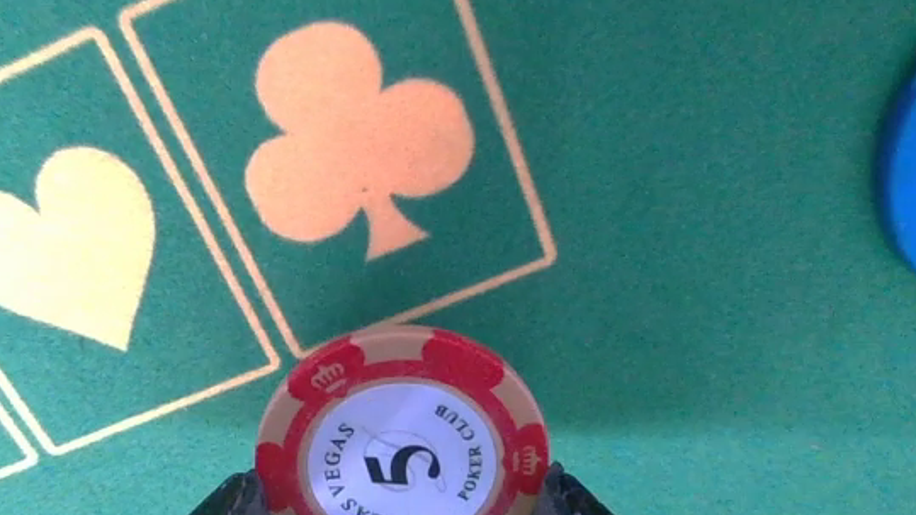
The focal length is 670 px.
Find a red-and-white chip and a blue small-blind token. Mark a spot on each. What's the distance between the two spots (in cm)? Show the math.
Red-and-white chip: pixel (403, 449), depth ≈ 8.8 cm
Blue small-blind token: pixel (910, 174), depth ≈ 9.1 cm
Gap across the image ≈ 8.0 cm
Depth gap = 9.1 − 8.8 = 0.3 cm
Distance = √(gap across the image² + depth gap²) = √(8.0² + 0.3²) = 8.0 cm
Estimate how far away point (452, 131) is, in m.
0.092
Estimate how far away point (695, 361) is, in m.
0.106
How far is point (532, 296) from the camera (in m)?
0.101
